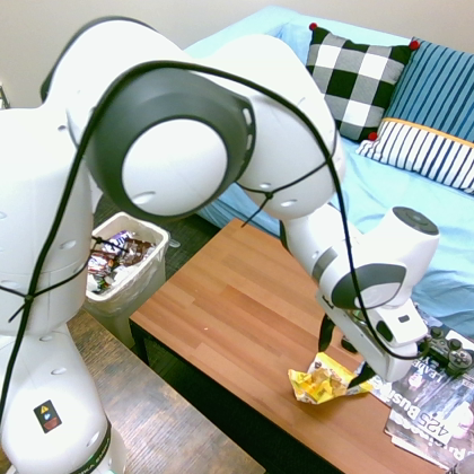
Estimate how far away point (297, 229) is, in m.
0.634
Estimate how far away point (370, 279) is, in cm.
55.7
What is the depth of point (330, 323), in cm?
79.0
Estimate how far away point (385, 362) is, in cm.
67.1
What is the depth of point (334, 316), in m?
0.764
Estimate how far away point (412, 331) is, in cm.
63.8
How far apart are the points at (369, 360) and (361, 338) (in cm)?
3.7
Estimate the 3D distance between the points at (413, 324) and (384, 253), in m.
0.151
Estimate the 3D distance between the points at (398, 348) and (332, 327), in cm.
15.4
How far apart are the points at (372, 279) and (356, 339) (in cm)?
20.4
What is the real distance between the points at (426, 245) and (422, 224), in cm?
2.9
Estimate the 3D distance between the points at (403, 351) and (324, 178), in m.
0.370
